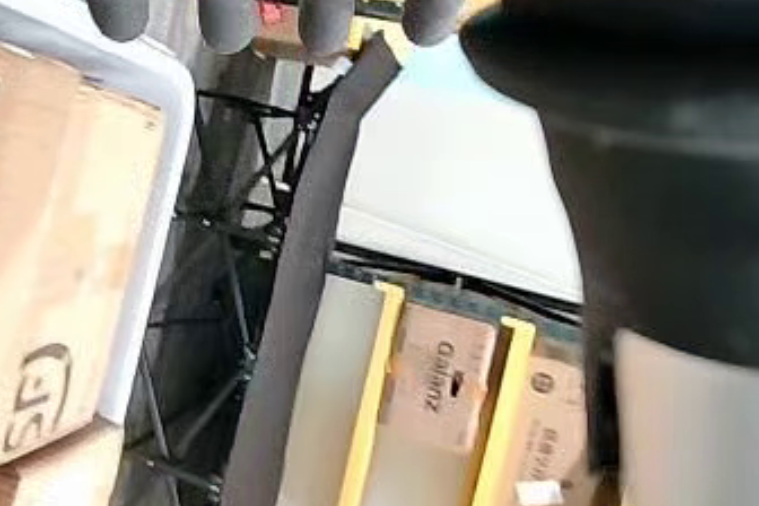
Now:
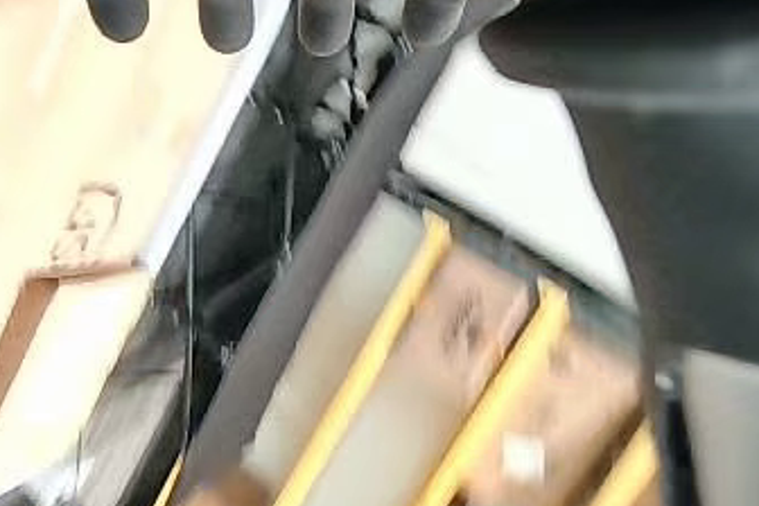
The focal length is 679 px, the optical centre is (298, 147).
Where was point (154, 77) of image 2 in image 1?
[81, 207]
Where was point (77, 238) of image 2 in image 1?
[31, 417]
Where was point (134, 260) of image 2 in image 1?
[95, 420]
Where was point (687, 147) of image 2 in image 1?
on the gripper
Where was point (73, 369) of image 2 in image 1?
out of view
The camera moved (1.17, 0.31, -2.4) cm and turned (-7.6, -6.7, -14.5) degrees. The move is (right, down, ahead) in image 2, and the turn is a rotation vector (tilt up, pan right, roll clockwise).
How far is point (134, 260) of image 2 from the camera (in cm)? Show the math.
Match in image 1: (95, 420)
Lens distortion: small
Corrected for the turn = (95, 420) rotated by (7.6, 6.7, 14.5) degrees = (138, 269)
Shift in y = 269 - 260 = 9 px, too small to triangulate
Depth: about 60.4 cm
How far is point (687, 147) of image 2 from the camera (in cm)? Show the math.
Match in image 1: it moves with the camera, so can't triangulate
Depth: about 5.6 cm
